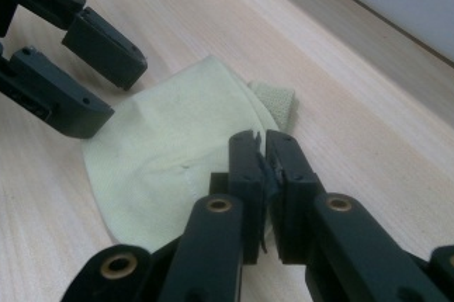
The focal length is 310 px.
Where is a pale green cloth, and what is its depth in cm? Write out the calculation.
Position in the image: (153, 153)
Opposite edges: (104, 217), (236, 75)
Apparent span = √((236 − 104)² + (217 − 75)²) = 194 px
Actual span ≈ 8.5 cm
Distance = focal length × actual span ÷ apparent span = 310 × 8.5 ÷ 194 = 13.6 cm
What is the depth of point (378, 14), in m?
0.191
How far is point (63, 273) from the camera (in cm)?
12.9
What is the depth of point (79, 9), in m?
0.147
